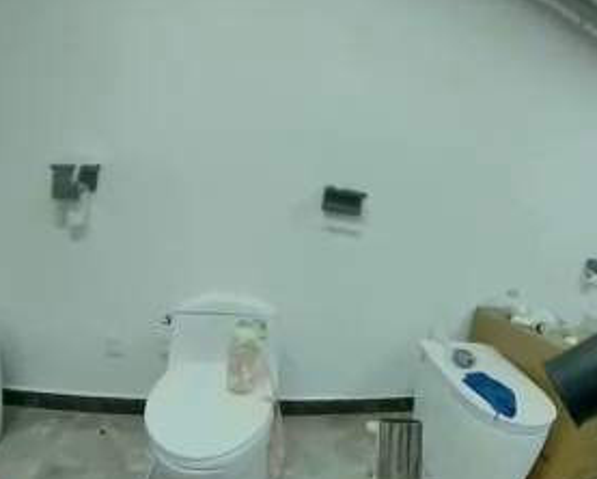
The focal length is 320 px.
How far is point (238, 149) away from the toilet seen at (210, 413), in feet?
Just about 3.3 ft.

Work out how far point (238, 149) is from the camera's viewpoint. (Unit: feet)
Roughly 4.6 ft from the viewpoint.

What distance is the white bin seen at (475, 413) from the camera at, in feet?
Depth: 2.6 ft.

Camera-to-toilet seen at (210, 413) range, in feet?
The depth is 2.6 ft.

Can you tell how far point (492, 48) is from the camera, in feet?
About 4.6 ft from the camera.

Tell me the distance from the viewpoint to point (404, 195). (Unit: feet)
It's about 4.7 ft away.

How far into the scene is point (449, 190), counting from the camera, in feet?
Its depth is about 4.8 ft.

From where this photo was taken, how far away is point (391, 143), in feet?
Roughly 4.7 ft.

